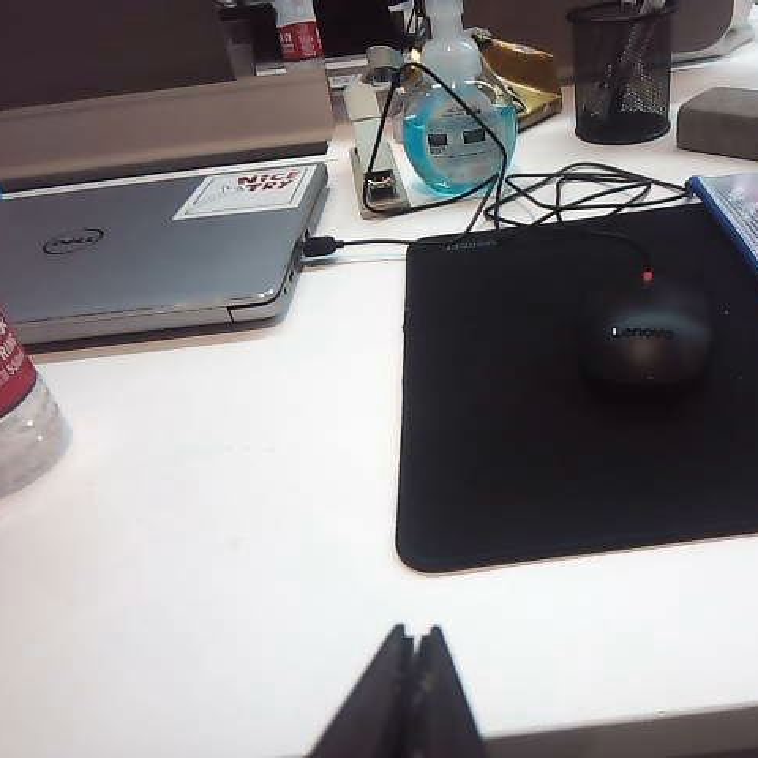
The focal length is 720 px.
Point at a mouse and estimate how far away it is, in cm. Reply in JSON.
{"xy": [646, 332], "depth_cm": 31.9}
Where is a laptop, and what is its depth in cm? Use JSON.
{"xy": [163, 256], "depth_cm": 46.1}
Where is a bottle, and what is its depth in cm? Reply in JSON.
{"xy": [450, 150], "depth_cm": 53.0}
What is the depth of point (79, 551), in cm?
28.7
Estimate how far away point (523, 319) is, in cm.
39.1
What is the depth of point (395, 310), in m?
0.420
